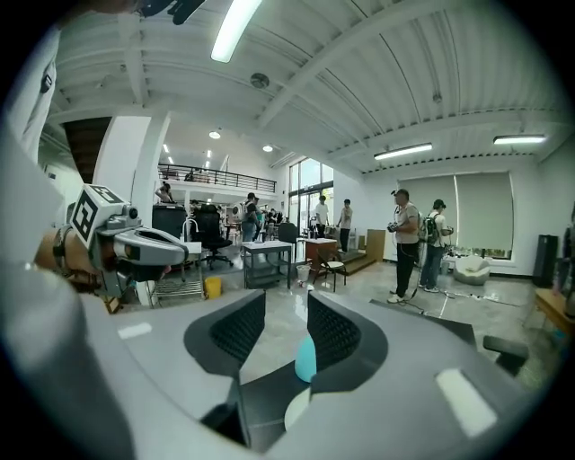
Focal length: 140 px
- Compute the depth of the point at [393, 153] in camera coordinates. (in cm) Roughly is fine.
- It's about 216 cm away.
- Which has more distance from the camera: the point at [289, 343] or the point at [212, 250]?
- The point at [212, 250], by depth.
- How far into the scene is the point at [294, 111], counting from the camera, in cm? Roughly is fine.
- It's 187 cm away.
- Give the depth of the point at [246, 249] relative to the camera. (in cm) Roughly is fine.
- Roughly 198 cm.
